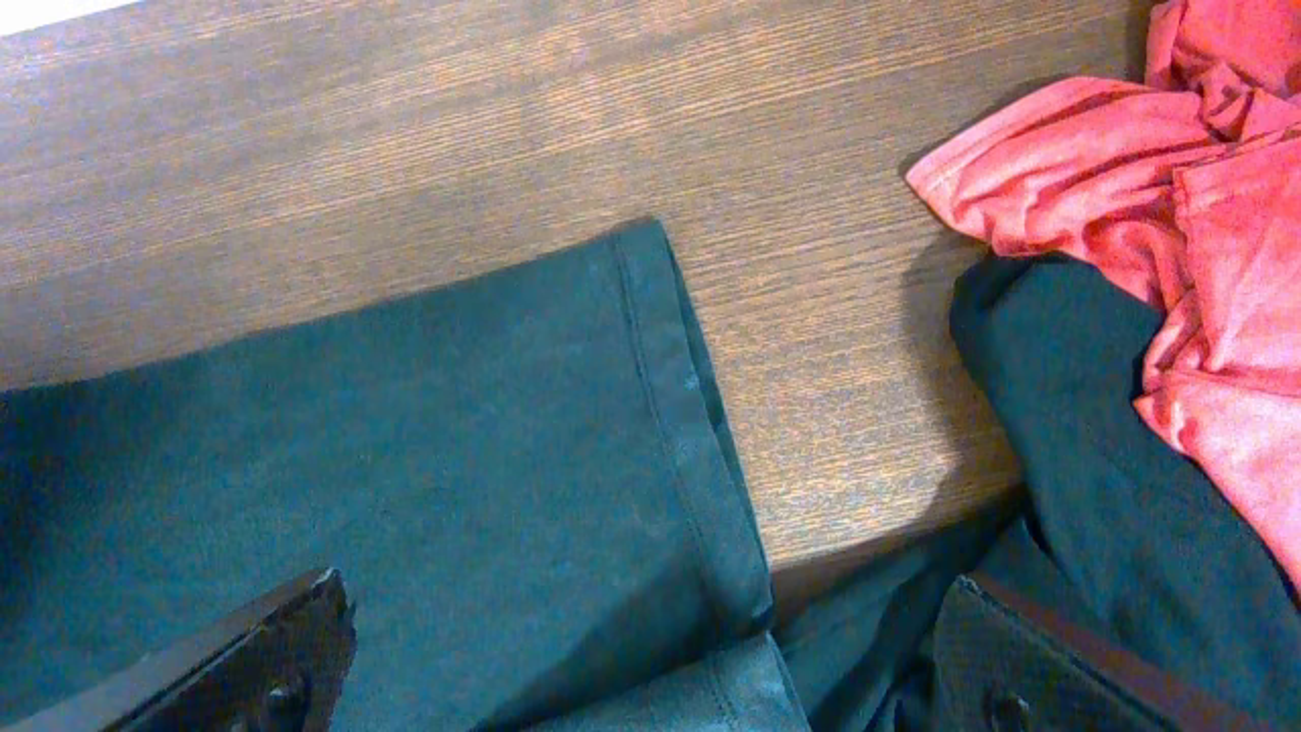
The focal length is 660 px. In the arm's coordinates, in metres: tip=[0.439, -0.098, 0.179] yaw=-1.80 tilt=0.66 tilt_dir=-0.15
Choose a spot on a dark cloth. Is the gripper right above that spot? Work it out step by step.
Dark cloth: pixel (458, 440)
Going straight down, the gripper lands at: (674, 548)
Error right in the picture ~ -0.095 m
Error up in the picture ~ 0.045 m
Picture right, in the arm's axes = (cos(yaw), sin(yaw)) = (cos(-1.80), sin(-1.80)) = (-0.227, -0.974)
Picture up, in the arm's axes = (-sin(yaw), cos(yaw)) = (0.974, -0.227)
Move = error right * picture right + error up * picture up = -0.095 * (-0.227, -0.974) + 0.045 * (0.974, -0.227) = (0.065, 0.082) m
Goal = tip + move = (0.439, -0.098) + (0.065, 0.082) = (0.504, -0.016) m
Length of the move = sqrt(0.065**2 + 0.082**2) = 0.105 m
Lined up (within 0.02 m)? 0.105 >= 0.02, so no
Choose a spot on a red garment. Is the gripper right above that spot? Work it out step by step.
Red garment: pixel (1131, 175)
Going straight down, the gripper lands at: (674, 548)
Error right in the picture ~ 0.192 m
Error up in the picture ~ 0.151 m
Picture right, in the arm's axes = (cos(yaw), sin(yaw)) = (cos(-1.80), sin(-1.80)) = (-0.227, -0.974)
Picture up, in the arm's axes = (-sin(yaw), cos(yaw)) = (0.974, -0.227)
Move = error right * picture right + error up * picture up = 0.192 * (-0.227, -0.974) + 0.151 * (0.974, -0.227) = (0.103, -0.221) m
Goal = tip + move = (0.439, -0.098) + (0.103, -0.221) = (0.542, -0.319) m
Length of the move = sqrt(0.103**2 + (-0.221)**2) = 0.244 m
Lined up (within 0.02 m)? 0.244 >= 0.02, so no
